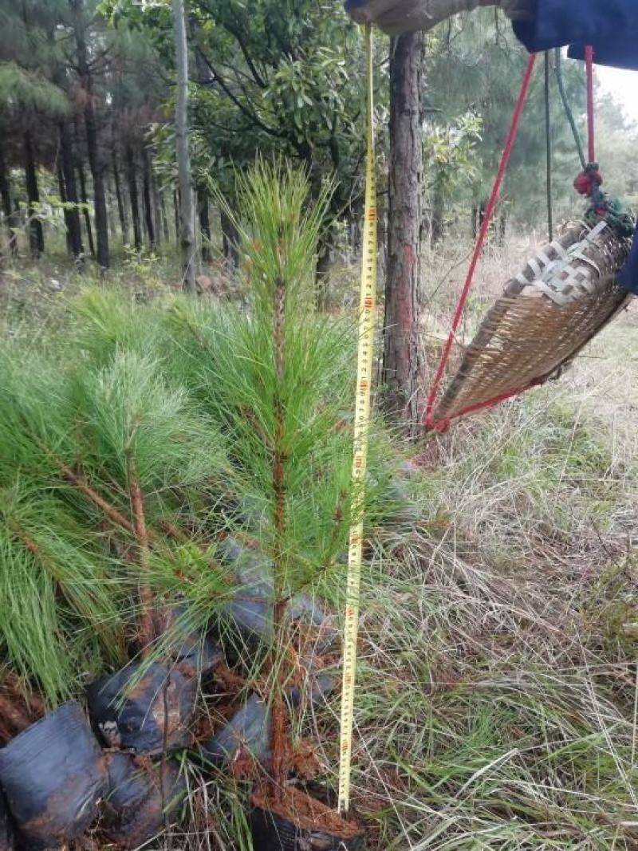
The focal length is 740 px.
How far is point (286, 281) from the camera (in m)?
0.740
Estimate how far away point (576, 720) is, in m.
1.268
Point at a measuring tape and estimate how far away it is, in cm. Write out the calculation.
Pixel: (362, 447)
Endpoints: (344, 810), (368, 24)
Span in the image = sqrt((368 - 344)**2 + (810 - 24)**2) = 786 px
Real span ~ 104.5 cm
Distance from the camera = focal length * real span / span in the image = 740 * 104.5 / 786 = 98.4 cm
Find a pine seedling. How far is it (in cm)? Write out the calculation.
Pixel: (284, 414)
Endpoints: (276, 167), (280, 797)
Span in the image = sqrt((280 - 276)**2 + (797 - 167)**2) = 630 px
Real span ~ 71.8 cm
Distance from the camera = focal length * real span / span in the image = 740 * 71.8 / 630 = 84.3 cm
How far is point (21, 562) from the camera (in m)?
0.995
